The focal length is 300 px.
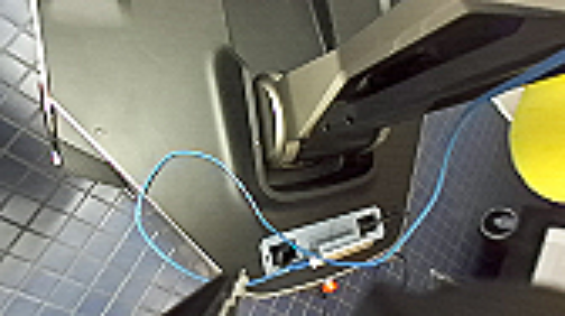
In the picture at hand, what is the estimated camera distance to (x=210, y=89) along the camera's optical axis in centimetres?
40.5

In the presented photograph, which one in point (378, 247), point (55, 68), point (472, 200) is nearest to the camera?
point (55, 68)

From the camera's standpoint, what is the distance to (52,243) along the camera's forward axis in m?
0.58

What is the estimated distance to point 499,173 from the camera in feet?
4.18

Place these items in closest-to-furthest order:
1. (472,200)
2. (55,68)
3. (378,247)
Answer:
(55,68), (378,247), (472,200)

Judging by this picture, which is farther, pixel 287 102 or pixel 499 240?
pixel 499 240

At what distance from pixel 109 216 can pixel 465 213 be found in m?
1.22

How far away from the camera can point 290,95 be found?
13.29 inches

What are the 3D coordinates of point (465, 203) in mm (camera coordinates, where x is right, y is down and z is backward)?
(734, 144, -1176)

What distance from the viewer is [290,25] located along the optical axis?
518mm

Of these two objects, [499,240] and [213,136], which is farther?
[499,240]

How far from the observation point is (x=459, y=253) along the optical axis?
1.15 meters

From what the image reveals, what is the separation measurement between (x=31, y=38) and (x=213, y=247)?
21.38 inches

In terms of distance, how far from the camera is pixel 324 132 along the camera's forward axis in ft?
1.20

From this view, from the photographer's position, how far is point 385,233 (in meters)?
0.51

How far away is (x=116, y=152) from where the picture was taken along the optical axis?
349 mm

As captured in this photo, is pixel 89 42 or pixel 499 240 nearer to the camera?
pixel 89 42

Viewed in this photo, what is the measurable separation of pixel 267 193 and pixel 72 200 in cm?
44.2

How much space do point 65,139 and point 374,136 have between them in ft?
1.29

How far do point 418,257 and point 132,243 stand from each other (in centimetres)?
91.5

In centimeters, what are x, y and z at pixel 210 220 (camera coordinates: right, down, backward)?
(-8.8, 6.9, -38.7)

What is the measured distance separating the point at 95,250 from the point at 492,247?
4.675 feet

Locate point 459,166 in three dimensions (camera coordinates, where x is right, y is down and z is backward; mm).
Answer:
(694, -1, -1155)
